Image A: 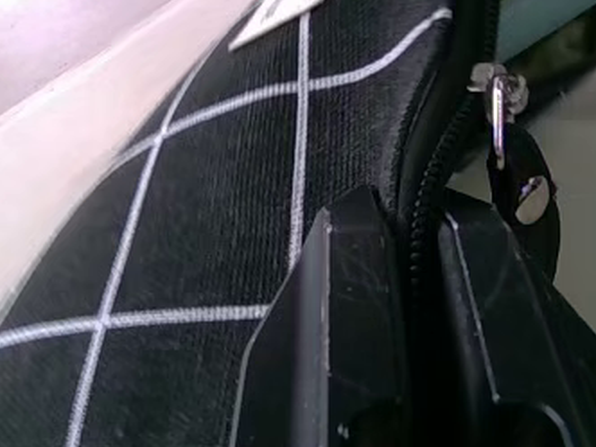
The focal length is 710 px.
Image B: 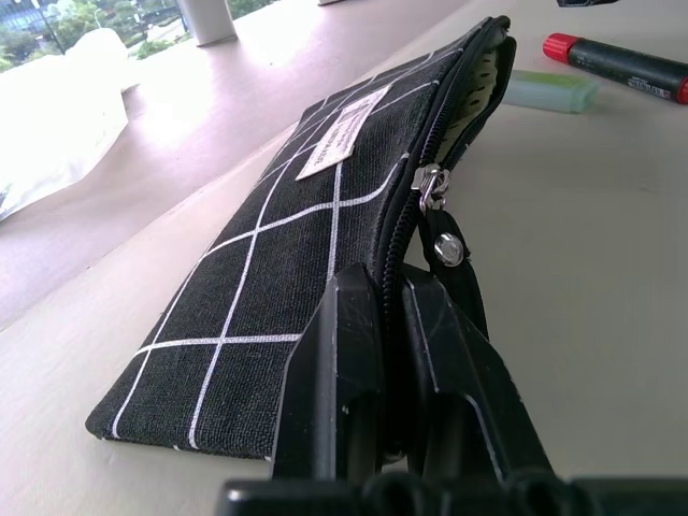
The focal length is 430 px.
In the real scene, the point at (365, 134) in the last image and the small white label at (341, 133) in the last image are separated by 18 millimeters, point to point.
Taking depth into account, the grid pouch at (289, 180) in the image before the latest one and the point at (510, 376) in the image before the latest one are 64 millimeters apart.
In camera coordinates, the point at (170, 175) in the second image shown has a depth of 264 millimeters.
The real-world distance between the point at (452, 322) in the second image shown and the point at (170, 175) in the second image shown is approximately 240 millimeters.
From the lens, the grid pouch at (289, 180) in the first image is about 120 millimeters away.
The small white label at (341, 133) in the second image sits 160 millimeters from the camera.
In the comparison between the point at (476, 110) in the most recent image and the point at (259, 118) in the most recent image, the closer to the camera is the point at (476, 110) in the most recent image.
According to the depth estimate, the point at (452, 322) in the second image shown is 69 millimeters from the camera.
